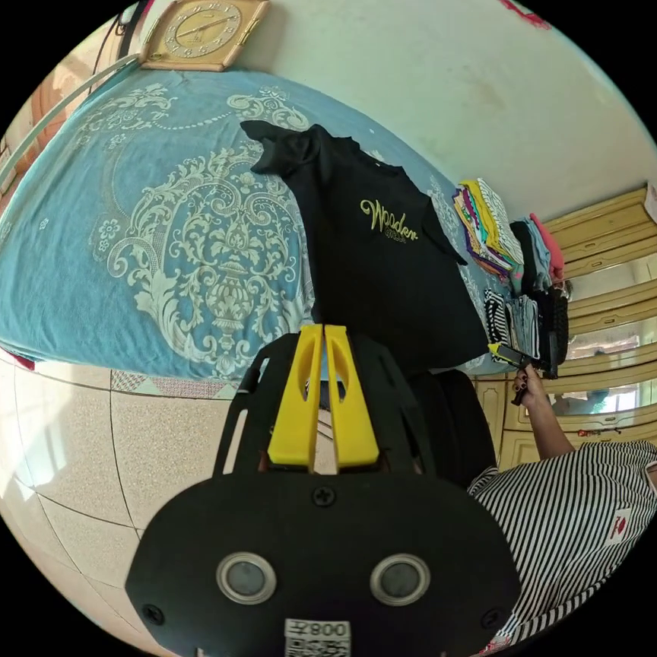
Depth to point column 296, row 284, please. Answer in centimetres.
The depth is 41.0 centimetres.

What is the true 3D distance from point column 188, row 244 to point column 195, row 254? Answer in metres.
I get 0.026 metres.

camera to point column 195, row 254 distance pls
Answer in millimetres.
Close to 320 millimetres.

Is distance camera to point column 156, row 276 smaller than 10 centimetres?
No

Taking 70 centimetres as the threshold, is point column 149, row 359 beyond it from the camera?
No

